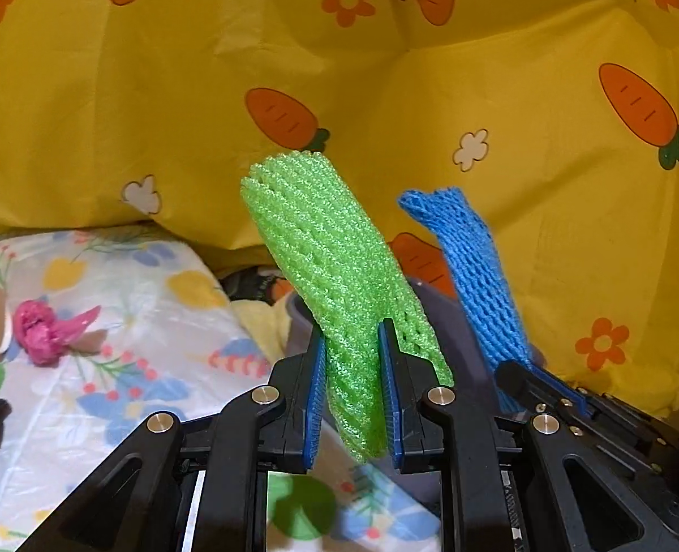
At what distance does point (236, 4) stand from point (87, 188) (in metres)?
0.326

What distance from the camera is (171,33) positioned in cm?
32.0

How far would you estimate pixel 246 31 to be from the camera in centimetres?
39.3

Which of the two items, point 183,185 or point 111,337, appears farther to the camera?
point 183,185

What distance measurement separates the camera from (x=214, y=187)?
19.21 inches

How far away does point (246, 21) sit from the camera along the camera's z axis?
0.384 metres

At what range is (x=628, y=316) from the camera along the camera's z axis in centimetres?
34.7

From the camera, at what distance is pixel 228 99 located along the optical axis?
1.449ft

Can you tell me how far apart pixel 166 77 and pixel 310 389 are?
0.435 metres

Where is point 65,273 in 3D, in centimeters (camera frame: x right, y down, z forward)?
(-33.8, 0.5, 32.6)

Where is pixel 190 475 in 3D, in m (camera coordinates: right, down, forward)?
(-0.036, 0.048, 0.067)

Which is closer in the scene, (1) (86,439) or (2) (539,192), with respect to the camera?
(1) (86,439)

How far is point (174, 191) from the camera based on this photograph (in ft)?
1.392

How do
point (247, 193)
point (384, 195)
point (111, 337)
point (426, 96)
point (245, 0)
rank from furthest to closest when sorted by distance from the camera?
point (384, 195) > point (426, 96) > point (245, 0) > point (111, 337) > point (247, 193)

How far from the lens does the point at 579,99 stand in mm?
333

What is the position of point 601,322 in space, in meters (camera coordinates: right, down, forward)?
(0.366, 0.075, 0.380)

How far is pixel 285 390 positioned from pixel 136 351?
0.281m

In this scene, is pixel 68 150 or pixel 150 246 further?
pixel 150 246

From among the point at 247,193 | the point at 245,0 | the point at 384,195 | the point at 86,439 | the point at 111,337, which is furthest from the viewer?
the point at 384,195

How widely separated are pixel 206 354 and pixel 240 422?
279 millimetres

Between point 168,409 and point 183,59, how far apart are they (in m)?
0.416

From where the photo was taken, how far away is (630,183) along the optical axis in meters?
0.316

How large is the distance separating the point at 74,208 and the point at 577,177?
675 millimetres
